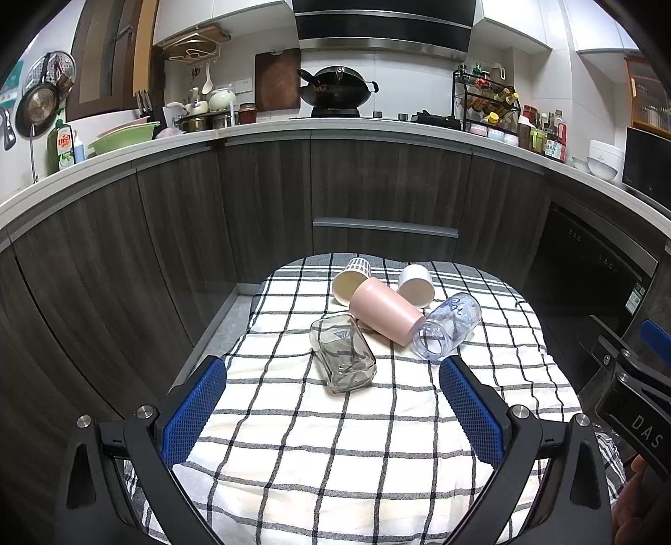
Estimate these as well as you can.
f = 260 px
(1) depth from camera for point [539, 198]
Use m. Round it. Just the number.
Solution: 0.78
(2) Does point [207, 206] lie farther from the camera than point [118, 346]? Yes or no?
Solution: Yes.
(3) camera to point [427, 391] distance pls
Use m. Round it. Just the number.
Solution: 0.32
